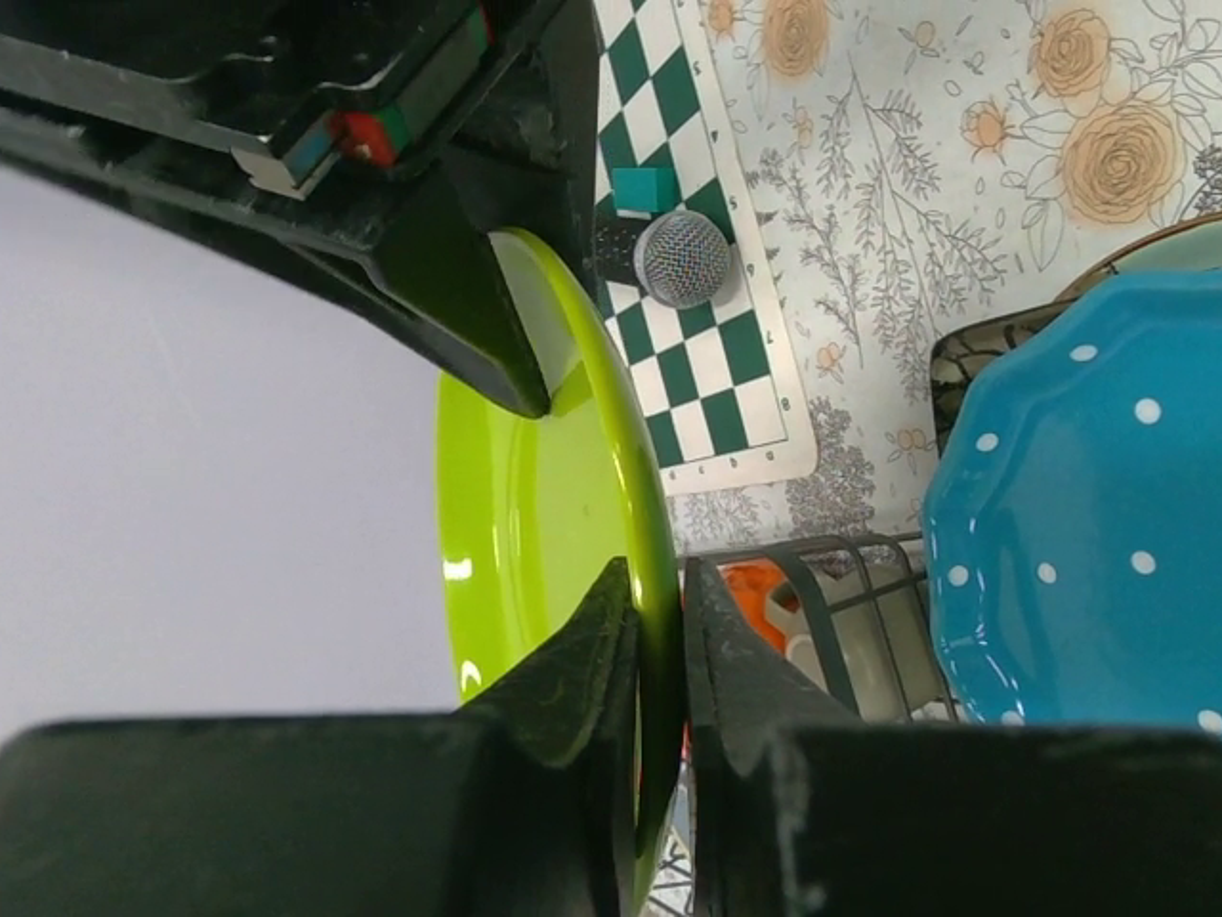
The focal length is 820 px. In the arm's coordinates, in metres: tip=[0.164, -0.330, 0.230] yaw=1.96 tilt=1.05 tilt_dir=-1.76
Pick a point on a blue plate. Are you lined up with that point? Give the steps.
Blue plate: at (1205, 507)
Going straight down, the gripper lands at: (1127, 420)
Gap right in the image: about 0.025 m
Gap up in the image: about -0.018 m
Image right, in the arm's axes = (cos(yaw), sin(yaw)) = (cos(1.96), sin(1.96)) = (-0.379, 0.925)
Image up, in the arm's axes = (-sin(yaw), cos(yaw)) = (-0.925, -0.379)
Move = gap right * image right + gap up * image up = 0.025 * (-0.379, 0.925) + (-0.018) * (-0.925, -0.379) = (0.007, 0.030) m
Target = tip + move = (0.164, -0.330) + (0.007, 0.030) = (0.171, -0.300) m
Length of the move = sqrt(0.007^2 + 0.030^2) = 0.031 m
Lined up (within 0.02 m)? 0.031 >= 0.02, so no
